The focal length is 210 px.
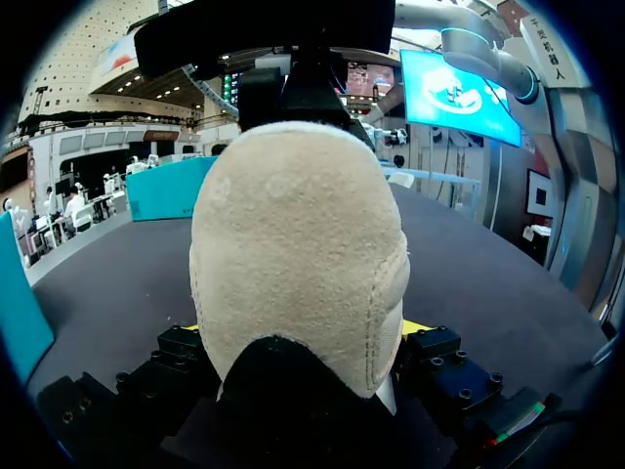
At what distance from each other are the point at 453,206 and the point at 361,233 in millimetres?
3382

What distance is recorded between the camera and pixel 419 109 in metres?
1.124

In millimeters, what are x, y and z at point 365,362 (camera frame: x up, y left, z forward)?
(-35, -16, 50)

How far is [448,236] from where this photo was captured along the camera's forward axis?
29.9cm

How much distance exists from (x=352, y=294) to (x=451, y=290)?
0.182m

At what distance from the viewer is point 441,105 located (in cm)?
103.7

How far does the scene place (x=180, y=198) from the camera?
0.419m

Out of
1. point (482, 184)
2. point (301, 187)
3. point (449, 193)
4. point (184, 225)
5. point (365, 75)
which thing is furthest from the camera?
point (365, 75)

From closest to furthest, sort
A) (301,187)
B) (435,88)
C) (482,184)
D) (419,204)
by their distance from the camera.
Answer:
(301,187) → (419,204) → (435,88) → (482,184)

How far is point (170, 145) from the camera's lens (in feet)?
17.341

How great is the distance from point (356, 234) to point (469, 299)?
186 mm

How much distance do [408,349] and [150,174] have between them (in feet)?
1.945

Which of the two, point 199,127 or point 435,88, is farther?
point 199,127

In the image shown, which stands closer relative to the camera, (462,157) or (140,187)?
(140,187)

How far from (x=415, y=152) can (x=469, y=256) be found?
5.134 m

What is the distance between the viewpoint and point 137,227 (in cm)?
39.8

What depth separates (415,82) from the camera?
1.039 metres

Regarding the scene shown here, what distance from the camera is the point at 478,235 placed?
11.89 inches

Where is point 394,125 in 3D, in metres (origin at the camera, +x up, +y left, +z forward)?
(3.150, -2.307, 4.753)

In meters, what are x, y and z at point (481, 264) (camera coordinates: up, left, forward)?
(-0.034, -0.234, 0.209)

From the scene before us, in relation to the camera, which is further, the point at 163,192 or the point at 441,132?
the point at 441,132

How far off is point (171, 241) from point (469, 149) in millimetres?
3898

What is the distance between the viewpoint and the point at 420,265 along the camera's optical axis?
220mm
